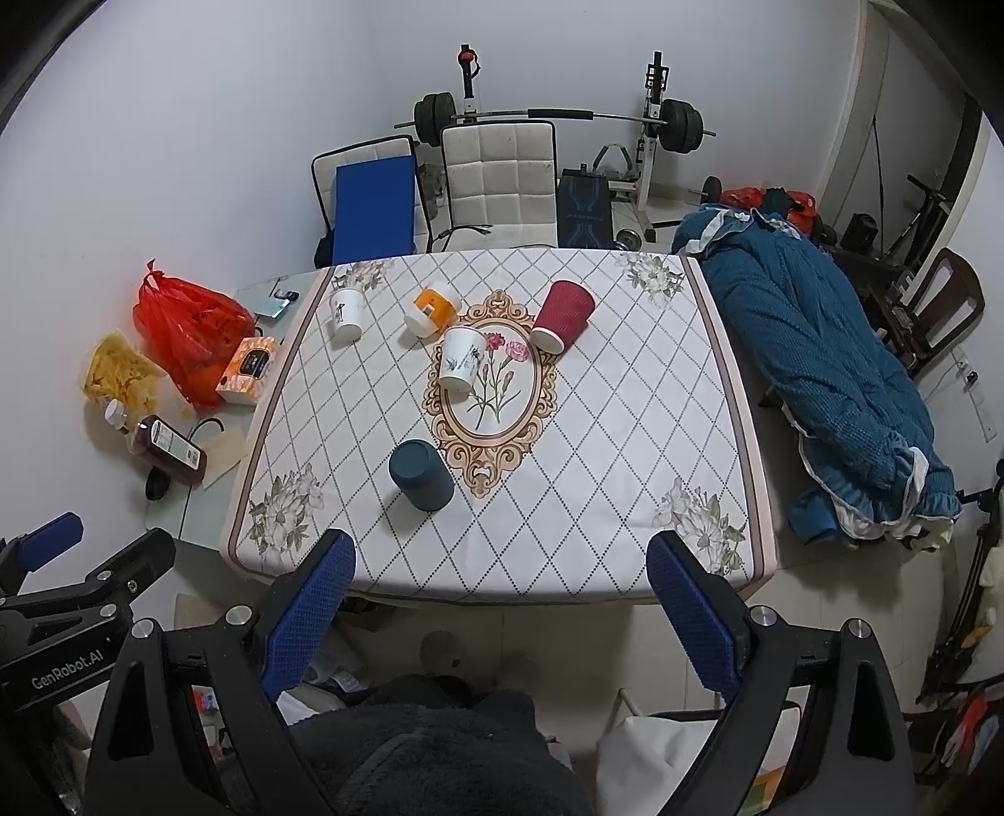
Does a 0.03 m opening suffice to grasp the dark teal cup at (421, 474) across its width? Write 1 for yes and 0 for no.

0

How long is the white flowered cup at (460, 359) in actual size, in metres?

0.111 m

How wide is the red ribbed cup at (562, 314), so I know how far to open the claw, in metres?

0.081 m

Camera distance of the patterned tablecloth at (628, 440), in metres?

0.567 m

Which one is more distant from the lens: the red ribbed cup at (562, 314) or the dark teal cup at (421, 474)?

the red ribbed cup

